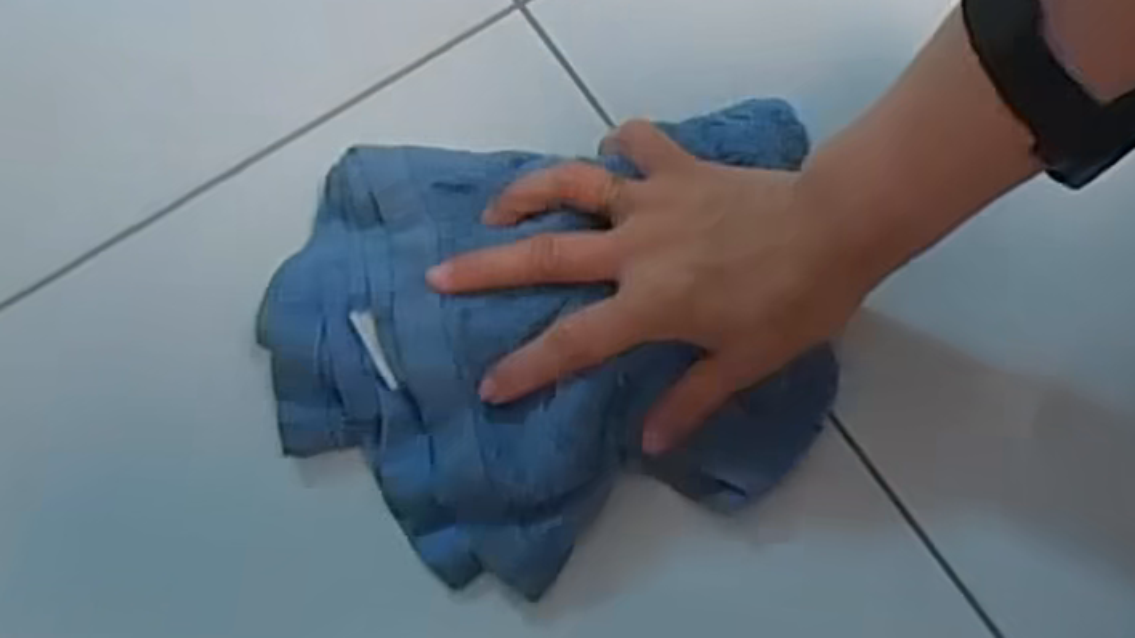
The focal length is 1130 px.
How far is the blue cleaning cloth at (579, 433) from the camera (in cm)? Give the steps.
Opposite edges: (264, 348), (830, 348)
Physical span ~ 22.4 cm
Span in the image = 830 - 264 = 566 px
Depth = focal length * physical span / span in the image = 1130 * 22.4 / 566 = 44.7 cm
